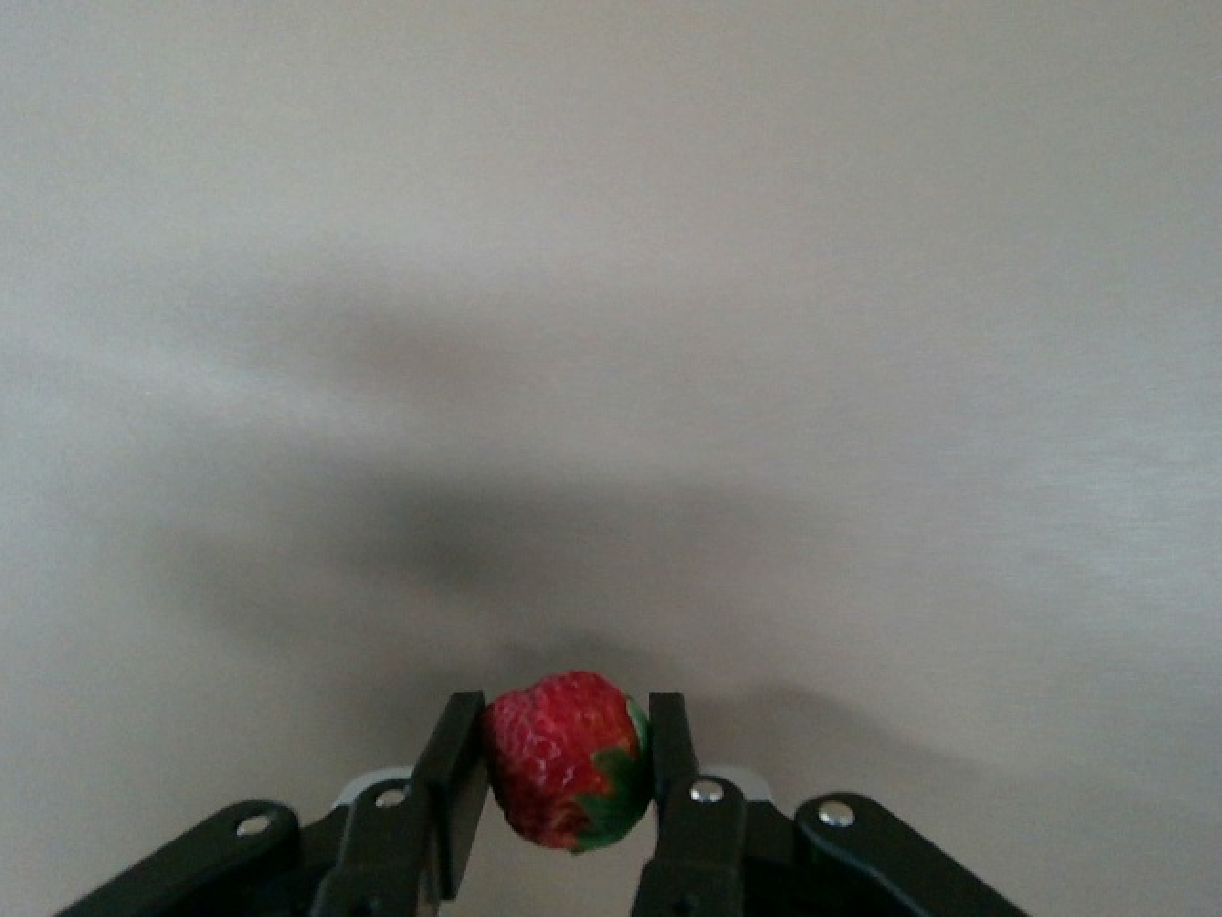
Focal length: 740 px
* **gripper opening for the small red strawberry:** 30 millimetres
